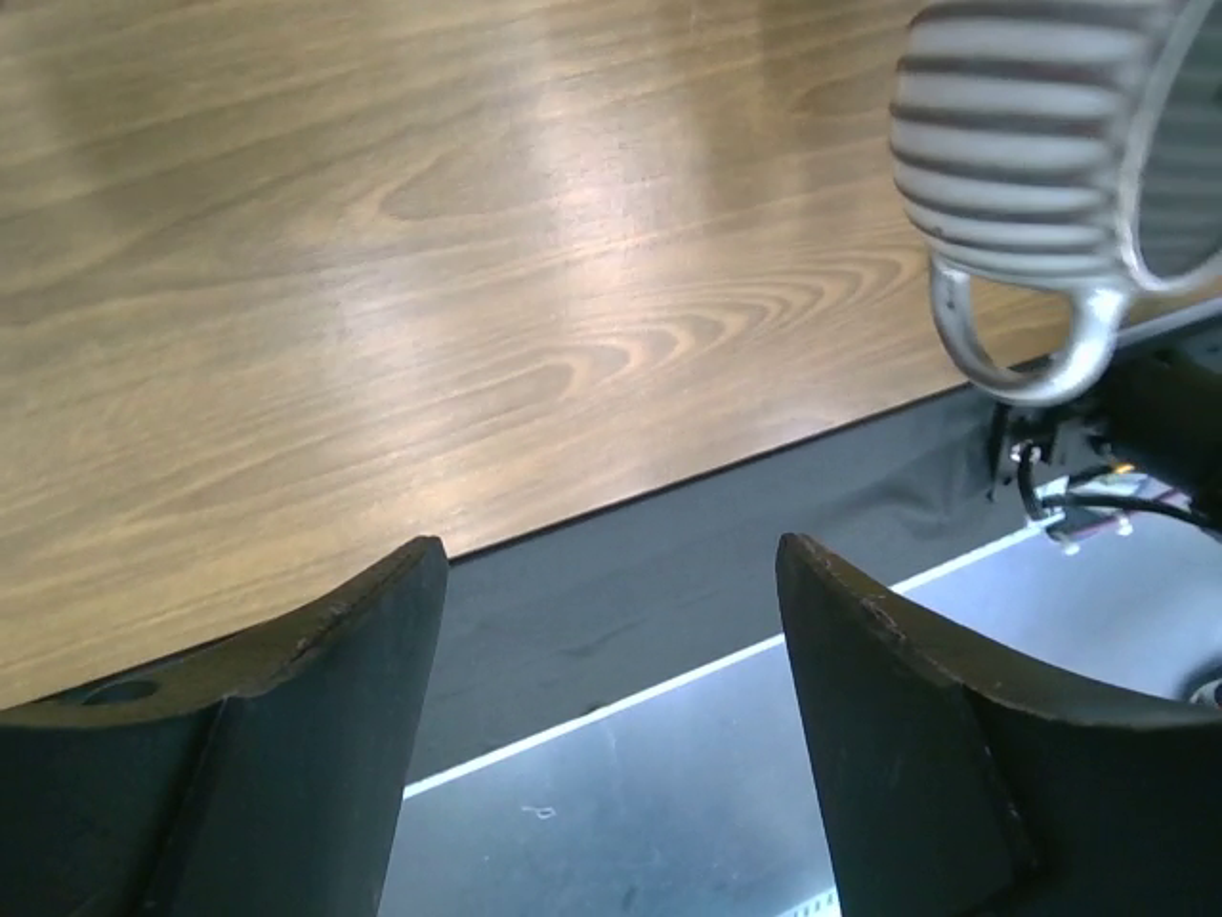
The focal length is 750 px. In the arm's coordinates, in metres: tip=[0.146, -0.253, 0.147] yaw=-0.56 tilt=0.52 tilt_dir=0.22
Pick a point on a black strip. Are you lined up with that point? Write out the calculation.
Black strip: pixel (631, 554)
Spot straight below the gripper: (459, 329)
Error right in the image ≈ 0.067 m
Error up in the image ≈ -0.118 m
Image right, in the arm's axes = (cos(yaw), sin(yaw)) = (cos(-0.56), sin(-0.56)) = (0.847, -0.531)
Image up, in the arm's axes = (-sin(yaw), cos(yaw)) = (0.531, 0.847)
Move = error right × image right + error up × image up = 0.067 × (0.847, -0.531) + (-0.118) × (0.531, 0.847) = (-0.006, -0.136) m
Target = tip + move = (0.146, -0.253) + (-0.006, -0.136) = (0.140, -0.389) m
Distance to move = √((-0.006)² + (-0.136)²) = 0.136 m
Lined up (within 0.02 m)? 0.136 ≥ 0.02, so no
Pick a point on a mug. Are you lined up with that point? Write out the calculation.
Mug: pixel (1032, 136)
Spot straight below the gripper: (459, 329)
Error right in the image ≈ 0.114 m
Error up in the image ≈ 0.071 m
Image right, in the arm's axes = (cos(yaw), sin(yaw)) = (cos(-0.56), sin(-0.56)) = (0.847, -0.531)
Image up, in the arm's axes = (-sin(yaw), cos(yaw)) = (0.531, 0.847)
Move = error right × image right + error up × image up = 0.114 × (0.847, -0.531) + 0.071 × (0.531, 0.847) = (0.134, 0.000) m
Target = tip + move = (0.146, -0.253) + (0.134, 0.000) = (0.280, -0.253) m
Distance to move = √(0.134² + 0.000²) = 0.134 m
Lined up (within 0.02 m)? 0.134 ≥ 0.02, so no
